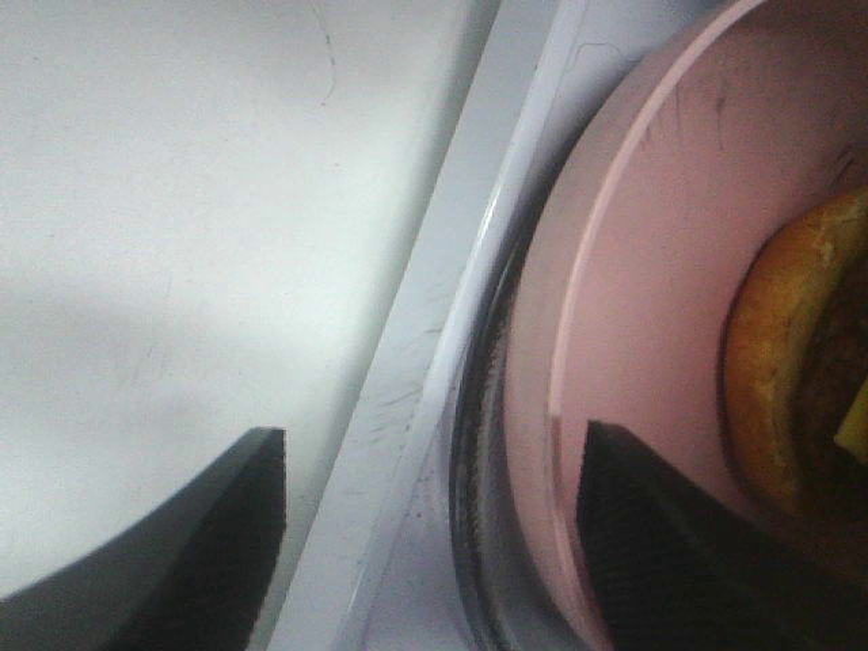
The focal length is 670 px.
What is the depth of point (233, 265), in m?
0.19
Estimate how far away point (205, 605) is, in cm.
8.1
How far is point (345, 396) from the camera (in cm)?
21.3
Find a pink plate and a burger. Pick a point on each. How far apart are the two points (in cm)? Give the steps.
Pink plate: pixel (734, 129), depth ≈ 20.4 cm
Burger: pixel (796, 328), depth ≈ 20.1 cm
Offset in the image plane ≈ 6.2 cm
Depth offset = 20.4 - 20.1 = 0.3 cm
Straight-line distance = √(offset in the image plane² + depth offset²) = √(6.2² + 0.3²) = 6.2 cm
